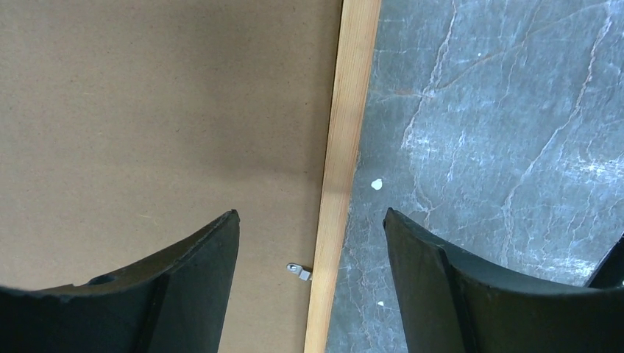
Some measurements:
Hey, is the hand aimed at the plain brown backing board at [165, 95] to within about 3.4 cm? Yes or no? Answer: no
Can you see if the small metal clip at [295, 268] is left of the fingertips? Yes or no? Answer: yes
